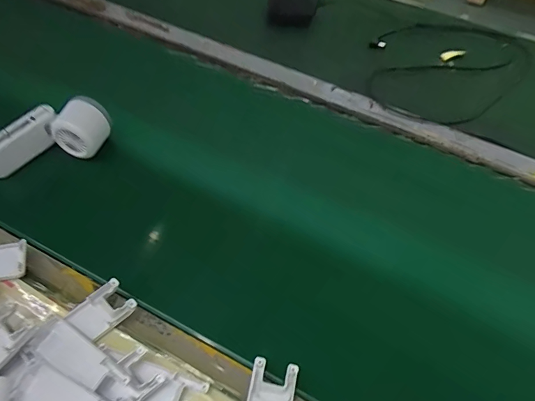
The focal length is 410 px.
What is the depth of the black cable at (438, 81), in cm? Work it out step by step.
Edge pixels: (368, 44), (529, 69)
Real size ≈ 26.0 cm
Apparent size = √((529 − 368)² + (69 − 44)²) = 163 px
Depth = focal length × real size ÷ apparent size = 410 × 26.0 ÷ 163 = 65.4 cm
